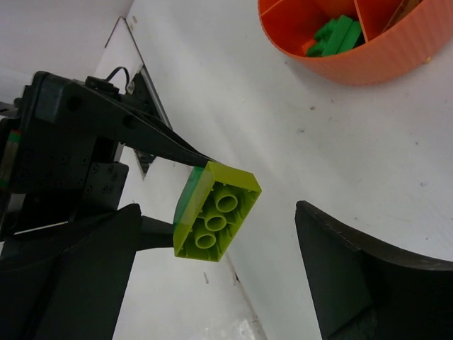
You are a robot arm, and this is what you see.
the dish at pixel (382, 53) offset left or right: right 11cm
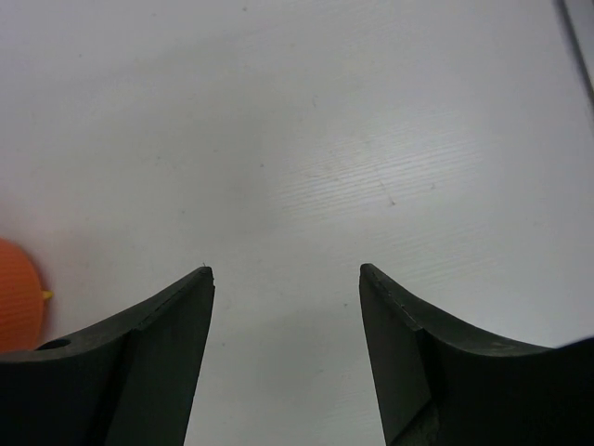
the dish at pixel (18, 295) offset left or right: left 24cm
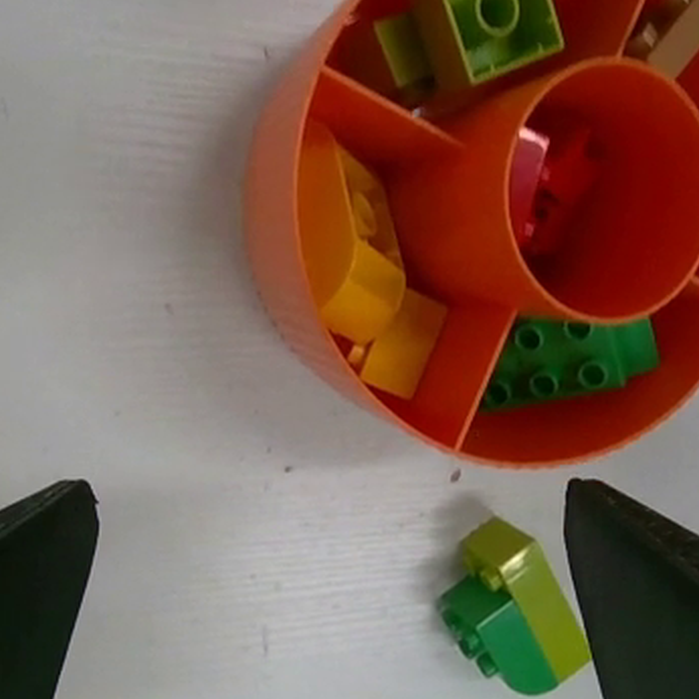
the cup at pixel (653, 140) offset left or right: right 9cm
